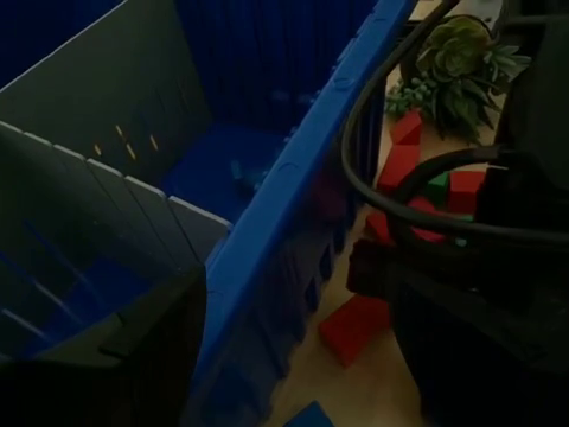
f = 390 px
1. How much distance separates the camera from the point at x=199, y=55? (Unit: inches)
Looking through the camera, the point at x=199, y=55 is about 17.2 inches away.
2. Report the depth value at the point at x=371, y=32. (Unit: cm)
Along the camera's viewing axis, the point at x=371, y=32 is 21.1 centimeters out.
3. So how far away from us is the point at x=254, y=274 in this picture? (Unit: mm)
Measured from the camera, the point at x=254, y=274 is 130 millimeters away.
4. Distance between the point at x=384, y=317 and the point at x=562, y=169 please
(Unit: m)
Taking depth into account, the point at x=384, y=317 and the point at x=562, y=169 are 0.184 meters apart.
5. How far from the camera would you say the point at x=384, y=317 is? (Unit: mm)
The range from the camera to the point at x=384, y=317 is 294 millimeters.
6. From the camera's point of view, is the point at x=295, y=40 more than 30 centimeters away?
Yes
